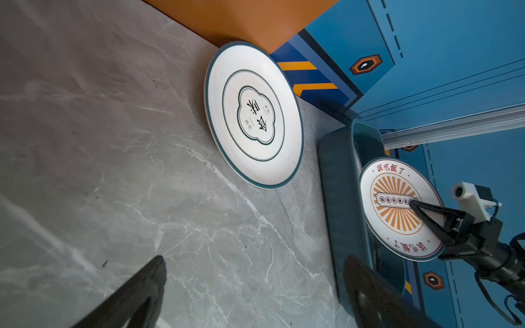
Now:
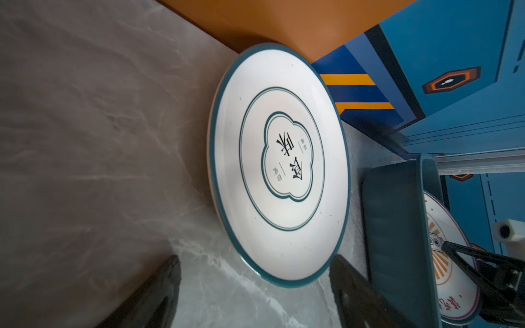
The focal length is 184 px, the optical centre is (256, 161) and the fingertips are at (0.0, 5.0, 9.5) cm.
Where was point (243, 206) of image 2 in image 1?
[226, 137]
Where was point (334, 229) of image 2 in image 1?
[290, 166]
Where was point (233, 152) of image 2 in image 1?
[218, 106]
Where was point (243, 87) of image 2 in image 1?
[223, 68]
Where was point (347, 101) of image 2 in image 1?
[302, 83]
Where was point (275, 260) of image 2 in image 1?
[249, 171]
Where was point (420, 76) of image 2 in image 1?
[343, 61]
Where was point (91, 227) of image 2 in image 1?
[149, 132]
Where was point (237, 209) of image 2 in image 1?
[223, 137]
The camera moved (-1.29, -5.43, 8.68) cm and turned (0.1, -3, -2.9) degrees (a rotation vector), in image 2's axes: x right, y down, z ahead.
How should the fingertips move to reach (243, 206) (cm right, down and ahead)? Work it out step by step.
In image 1: (226, 137)
Lens distortion: small, but non-square pixels can throw off triangulation
Depth by eye: about 12.1 cm
Right of the camera: about -0.9 cm
Down from the camera: about 2.8 cm
From the fingertips = (right, down, depth) - fingertips = (-0.9, 2.8, 12.1) - (0.0, 5.0, 9.5) = (-0.9, -2.2, 2.6) cm
Is that point where the fingertips would close? no
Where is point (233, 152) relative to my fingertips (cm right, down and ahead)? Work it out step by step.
In image 1: (218, 106)
Lens distortion: small, but non-square pixels can throw off triangulation
Depth by eye: about 12.0 cm
Right of the camera = (x - centre x) * depth / focal length = (233 - 256) * 12.0 / 184 = -1.5 cm
Down from the camera = (y - centre y) * depth / focal length = (152 - 161) * 12.0 / 184 = -0.6 cm
From the fingertips = (right, down, depth) - fingertips = (-1.5, -0.6, 12.0) - (0.0, 5.0, 9.5) = (-1.5, -5.6, 2.5) cm
Is that point where the fingertips would close? no
